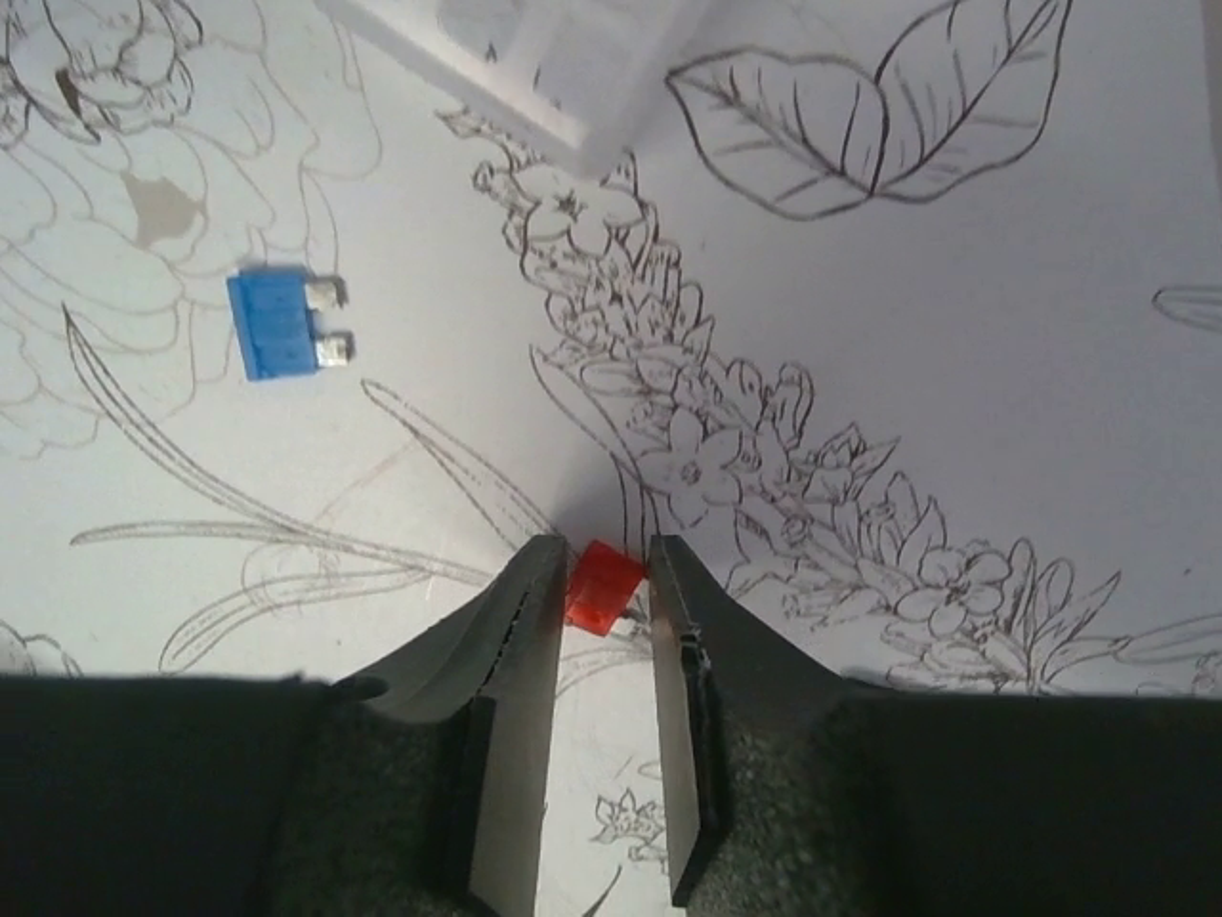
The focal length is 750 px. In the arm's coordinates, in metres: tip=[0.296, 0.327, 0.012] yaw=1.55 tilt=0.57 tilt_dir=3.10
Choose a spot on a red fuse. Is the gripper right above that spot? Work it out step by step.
Red fuse: at (604, 581)
Where the gripper would land: (588, 549)
Offset right in the image ~ 0.003 m
Offset up in the image ~ -0.007 m
Image right, in the arm's axes = (cos(yaw), sin(yaw)) = (cos(1.55), sin(1.55)) = (0.021, 1.000)
Image up, in the arm's axes = (-sin(yaw), cos(yaw)) = (-1.000, 0.021)
Move = offset right * image right + offset up * image up = 0.003 * (0.021, 1.000) + (-0.007) * (-1.000, 0.021) = (0.007, 0.003) m
Target = tip + move = (0.296, 0.327) + (0.007, 0.003) = (0.303, 0.330) m
Length of the move = sqrt(0.007**2 + 0.003**2) = 0.008 m
Lined up (within 0.02 m)? 0.008 < 0.02, so yes
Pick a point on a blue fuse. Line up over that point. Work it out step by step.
Blue fuse: at (273, 300)
Where the gripper would land: (588, 549)
Offset right in the image ~ -0.056 m
Offset up in the image ~ 0.050 m
Image right, in the arm's axes = (cos(yaw), sin(yaw)) = (cos(1.55), sin(1.55)) = (0.021, 1.000)
Image up, in the arm's axes = (-sin(yaw), cos(yaw)) = (-1.000, 0.021)
Move = offset right * image right + offset up * image up = -0.056 * (0.021, 1.000) + 0.050 * (-1.000, 0.021) = (-0.051, -0.055) m
Target = tip + move = (0.296, 0.327) + (-0.051, -0.055) = (0.245, 0.272) m
Length of the move = sqrt((-0.051)**2 + (-0.055)**2) = 0.075 m
Lined up before moving (within 0.02 m)? 0.075 >= 0.02, so no
